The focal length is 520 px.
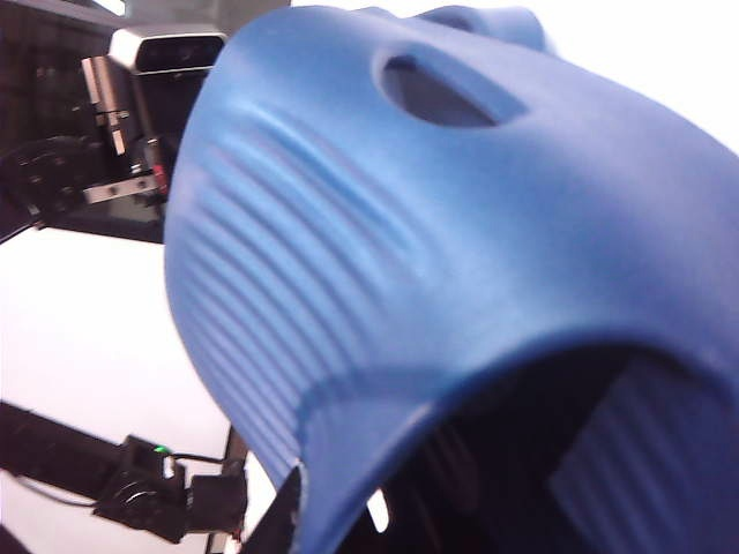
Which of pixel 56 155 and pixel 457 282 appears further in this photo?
pixel 56 155

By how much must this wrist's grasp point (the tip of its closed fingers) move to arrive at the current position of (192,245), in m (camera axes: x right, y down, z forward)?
(-0.027, -0.043, 0.007)

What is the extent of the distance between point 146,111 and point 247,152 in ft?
1.029

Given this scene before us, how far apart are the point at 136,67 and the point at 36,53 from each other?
3.236 metres

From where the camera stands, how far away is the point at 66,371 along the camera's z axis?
3.460ft

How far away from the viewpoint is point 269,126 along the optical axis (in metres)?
0.093

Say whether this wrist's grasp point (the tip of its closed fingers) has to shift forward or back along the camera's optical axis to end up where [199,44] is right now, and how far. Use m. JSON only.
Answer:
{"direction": "forward", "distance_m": 0.269}

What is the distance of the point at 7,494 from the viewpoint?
1.210m

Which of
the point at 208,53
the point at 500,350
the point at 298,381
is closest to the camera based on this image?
the point at 500,350

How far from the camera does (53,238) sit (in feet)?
3.223

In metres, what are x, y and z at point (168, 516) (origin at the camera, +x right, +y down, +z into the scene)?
(-0.218, 0.253, 0.553)

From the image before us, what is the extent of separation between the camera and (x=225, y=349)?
0.103 meters

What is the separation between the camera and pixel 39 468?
1.605 ft

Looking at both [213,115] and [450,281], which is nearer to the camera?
[450,281]

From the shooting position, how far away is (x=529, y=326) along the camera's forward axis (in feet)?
0.233

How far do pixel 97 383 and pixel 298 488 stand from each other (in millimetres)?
1166

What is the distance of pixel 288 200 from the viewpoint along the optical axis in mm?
90

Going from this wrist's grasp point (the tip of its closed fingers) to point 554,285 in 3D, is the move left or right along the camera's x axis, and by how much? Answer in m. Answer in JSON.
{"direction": "right", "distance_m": 0.033}

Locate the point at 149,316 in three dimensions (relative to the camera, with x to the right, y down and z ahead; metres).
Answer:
(-0.471, 0.086, 1.096)

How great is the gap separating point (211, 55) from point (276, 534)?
14.46 inches

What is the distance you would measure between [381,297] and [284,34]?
5.7 cm

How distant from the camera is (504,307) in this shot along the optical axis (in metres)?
0.073

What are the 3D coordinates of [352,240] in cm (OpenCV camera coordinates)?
(-0.4, -0.6, 8.3)

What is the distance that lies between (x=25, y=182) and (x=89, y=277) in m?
0.729

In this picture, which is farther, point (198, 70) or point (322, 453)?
point (198, 70)

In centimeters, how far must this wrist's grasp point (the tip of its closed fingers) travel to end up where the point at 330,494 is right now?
1.3

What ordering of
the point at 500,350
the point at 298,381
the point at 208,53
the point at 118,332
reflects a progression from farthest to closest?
the point at 118,332 → the point at 208,53 → the point at 298,381 → the point at 500,350
